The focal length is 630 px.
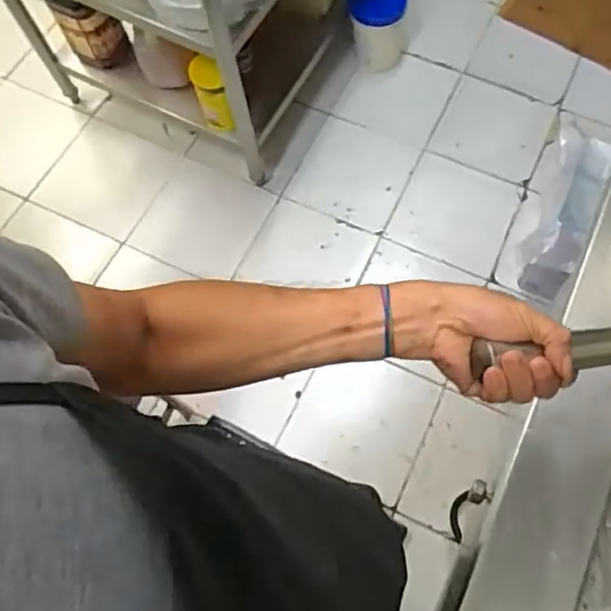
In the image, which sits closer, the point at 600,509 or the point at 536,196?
the point at 600,509

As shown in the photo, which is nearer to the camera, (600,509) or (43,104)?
(600,509)

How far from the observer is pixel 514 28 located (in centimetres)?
170.6

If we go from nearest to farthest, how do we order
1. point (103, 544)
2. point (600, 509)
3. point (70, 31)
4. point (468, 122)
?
1. point (103, 544)
2. point (600, 509)
3. point (70, 31)
4. point (468, 122)

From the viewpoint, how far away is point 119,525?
29.1 centimetres

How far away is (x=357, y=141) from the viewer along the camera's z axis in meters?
1.66

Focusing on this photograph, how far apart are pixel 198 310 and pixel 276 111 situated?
1345 millimetres

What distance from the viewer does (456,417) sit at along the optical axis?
1443 millimetres

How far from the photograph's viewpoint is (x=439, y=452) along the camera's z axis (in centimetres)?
145.1

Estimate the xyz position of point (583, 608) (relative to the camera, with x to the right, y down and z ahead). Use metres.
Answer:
(0.277, 0.294, 0.621)

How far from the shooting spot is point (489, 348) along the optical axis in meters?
0.46

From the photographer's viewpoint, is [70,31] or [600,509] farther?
[70,31]

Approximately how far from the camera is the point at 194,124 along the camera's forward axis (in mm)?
1590

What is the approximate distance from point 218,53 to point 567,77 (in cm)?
96.9

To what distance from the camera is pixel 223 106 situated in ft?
4.67

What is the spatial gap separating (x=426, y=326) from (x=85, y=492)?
0.920 ft

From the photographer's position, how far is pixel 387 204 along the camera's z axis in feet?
5.28

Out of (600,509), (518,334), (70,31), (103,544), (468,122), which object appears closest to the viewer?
(103,544)

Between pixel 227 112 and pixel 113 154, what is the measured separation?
45.4 cm

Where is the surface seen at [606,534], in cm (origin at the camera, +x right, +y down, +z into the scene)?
(31.1, 23.1, 63.6)

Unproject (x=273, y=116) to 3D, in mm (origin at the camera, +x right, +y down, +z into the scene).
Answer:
(-75, -513, 1685)

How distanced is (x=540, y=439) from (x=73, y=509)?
1.816 feet

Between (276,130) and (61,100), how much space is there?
1.919 ft
